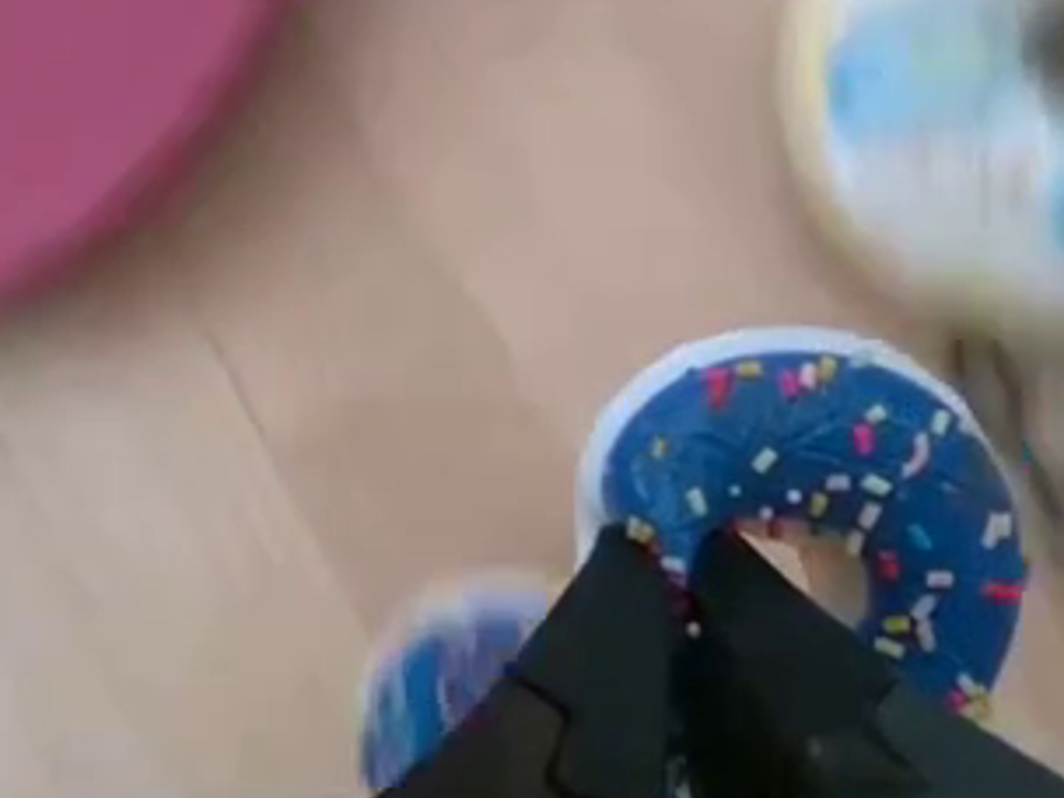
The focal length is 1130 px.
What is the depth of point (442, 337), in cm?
20.7
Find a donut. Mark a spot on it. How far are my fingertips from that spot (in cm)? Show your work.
Where the fingertips would meet: pixel (680, 594), depth: about 10.9 cm
Donut: pixel (778, 432), depth: about 10.3 cm
Forward = object depth - fingertip depth = 10.3 - 10.9 = -0.6 cm
Right of the fingertips: about 0.8 cm
Down from the fingertips: about -1.6 cm
Distance = sqrt(forward^2 + right^2 + down^2) = sqrt((-0.6)^2 + 0.8^2 + (-1.6)^2) = 1.9 cm
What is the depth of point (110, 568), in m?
0.217
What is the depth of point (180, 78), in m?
0.206
